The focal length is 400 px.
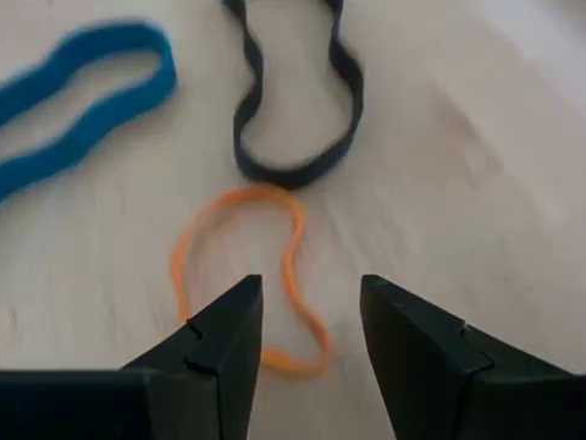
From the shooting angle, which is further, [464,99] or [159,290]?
[464,99]

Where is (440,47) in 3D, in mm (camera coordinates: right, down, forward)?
(71, -84, 197)

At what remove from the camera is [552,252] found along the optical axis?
0.482ft

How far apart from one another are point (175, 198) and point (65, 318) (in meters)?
0.056

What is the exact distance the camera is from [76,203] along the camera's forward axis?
146mm

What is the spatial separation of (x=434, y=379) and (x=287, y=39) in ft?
0.566

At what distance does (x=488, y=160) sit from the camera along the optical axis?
0.165 m

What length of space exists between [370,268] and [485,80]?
0.112 m

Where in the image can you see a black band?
(292, 113)

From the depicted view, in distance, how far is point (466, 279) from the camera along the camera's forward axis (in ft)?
0.460

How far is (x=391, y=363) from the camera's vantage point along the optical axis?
87 mm

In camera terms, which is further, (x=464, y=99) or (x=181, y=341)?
(x=464, y=99)

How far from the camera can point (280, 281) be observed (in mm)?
136

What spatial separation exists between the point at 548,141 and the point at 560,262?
5.6 centimetres

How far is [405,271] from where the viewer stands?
140mm

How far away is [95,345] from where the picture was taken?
123 millimetres

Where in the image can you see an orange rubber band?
[244,271]

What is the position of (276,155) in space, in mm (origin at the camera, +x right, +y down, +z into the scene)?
(-7, -26, 162)

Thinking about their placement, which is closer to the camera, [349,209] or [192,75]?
[349,209]

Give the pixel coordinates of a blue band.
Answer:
(14, 113)
